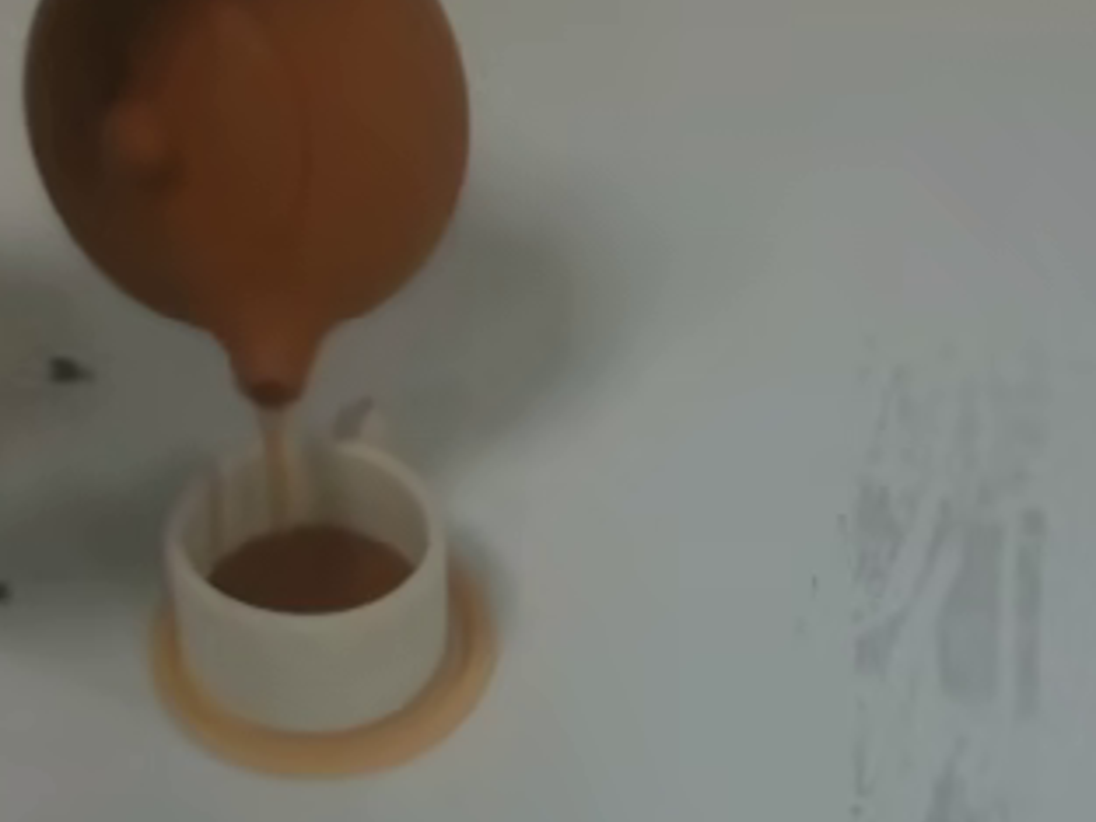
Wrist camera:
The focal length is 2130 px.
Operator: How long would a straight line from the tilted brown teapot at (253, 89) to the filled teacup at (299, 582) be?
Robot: I'd say 12 centimeters.
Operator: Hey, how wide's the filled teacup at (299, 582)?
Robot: It measures about 6 centimeters.
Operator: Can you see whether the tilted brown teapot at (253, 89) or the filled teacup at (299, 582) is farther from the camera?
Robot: The filled teacup is more distant.
